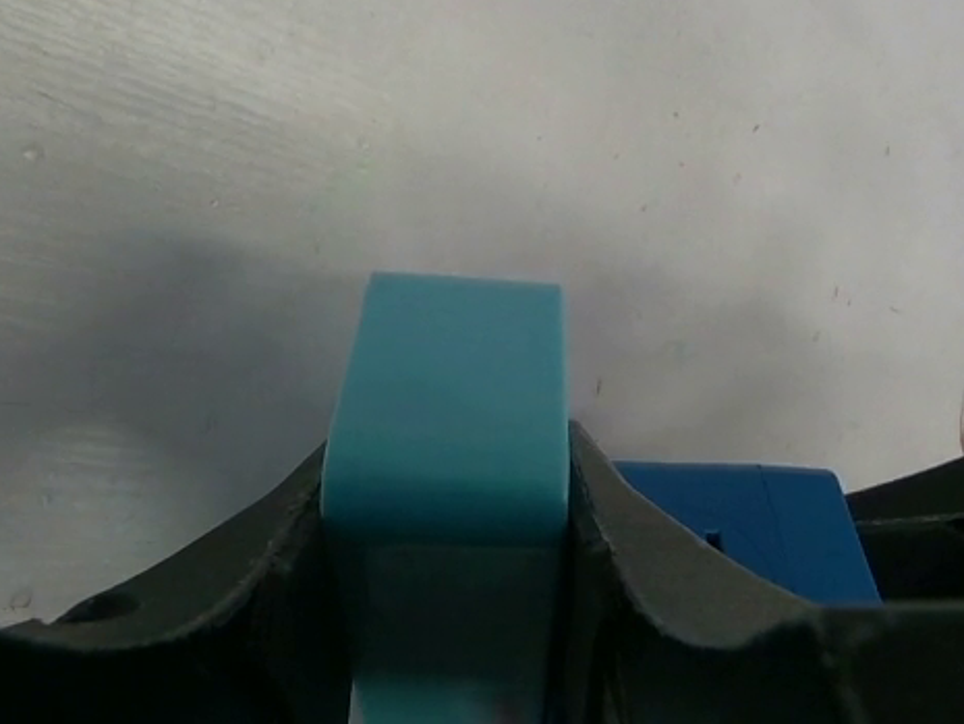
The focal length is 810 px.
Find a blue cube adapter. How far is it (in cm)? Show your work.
Pixel: (446, 453)
Edge pixels: (328, 532), (562, 532)
Size in the image = 562 - 328 = 234 px
Physical size: about 2.9 cm
Distance from the camera = focal length * physical size / size in the image = 810 * 2.9 / 234 = 10.0 cm
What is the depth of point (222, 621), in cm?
6.5
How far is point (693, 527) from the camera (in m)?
0.149
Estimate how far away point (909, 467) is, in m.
0.443
